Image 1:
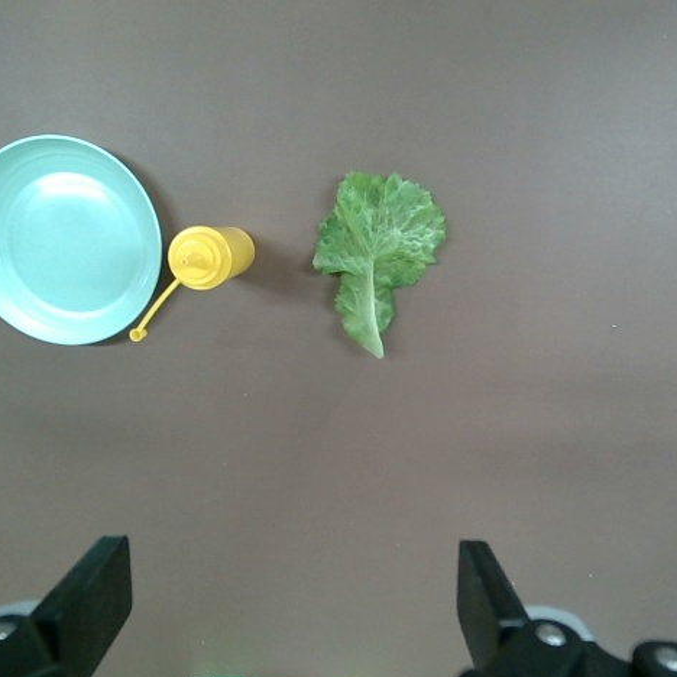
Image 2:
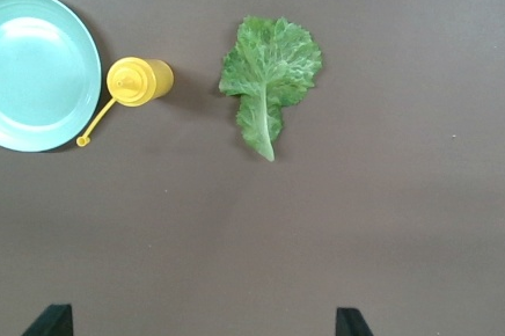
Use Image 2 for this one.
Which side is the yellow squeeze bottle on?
left

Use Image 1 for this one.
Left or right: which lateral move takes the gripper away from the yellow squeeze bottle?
right

